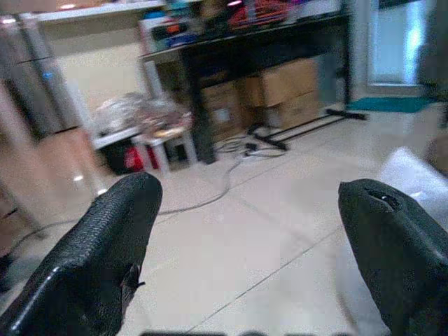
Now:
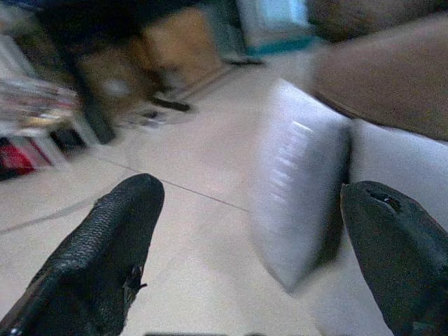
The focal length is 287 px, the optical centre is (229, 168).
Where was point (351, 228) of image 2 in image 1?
on the gripper
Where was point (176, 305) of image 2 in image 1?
[249, 320]
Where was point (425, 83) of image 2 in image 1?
out of view
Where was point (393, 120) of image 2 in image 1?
out of view
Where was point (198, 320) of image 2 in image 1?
out of view
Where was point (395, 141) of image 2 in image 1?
out of view
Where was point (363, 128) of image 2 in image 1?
out of view
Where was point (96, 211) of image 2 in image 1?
on the gripper
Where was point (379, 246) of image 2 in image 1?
on the gripper
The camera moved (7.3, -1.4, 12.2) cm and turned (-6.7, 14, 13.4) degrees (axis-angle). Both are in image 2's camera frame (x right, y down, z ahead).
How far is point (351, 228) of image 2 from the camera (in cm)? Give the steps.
Match in image 1: it moves with the camera, so can't triangulate
Depth ≈ 9.2 cm
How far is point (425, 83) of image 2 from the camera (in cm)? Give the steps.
Match in image 1: out of view, so can't triangulate
Depth ≈ 40.4 cm
